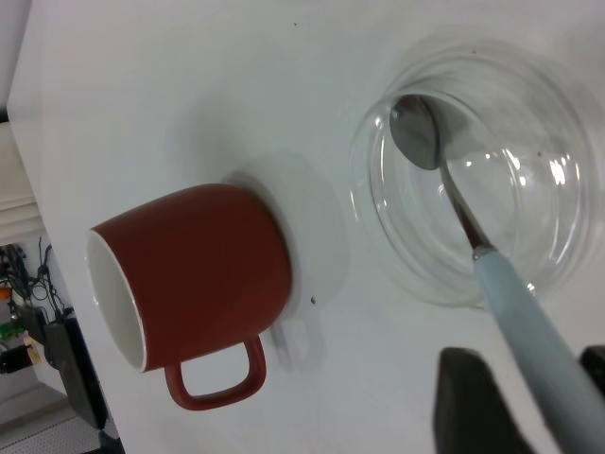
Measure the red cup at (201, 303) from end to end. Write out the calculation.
True size ≈ 12.3 cm
Endpoints: (162, 197), (238, 400)
Size in pixels = √((238 - 162)² + (400 - 197)²) = 217 px
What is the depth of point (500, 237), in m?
0.197
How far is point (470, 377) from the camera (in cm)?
10.7
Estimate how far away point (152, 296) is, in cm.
26.5
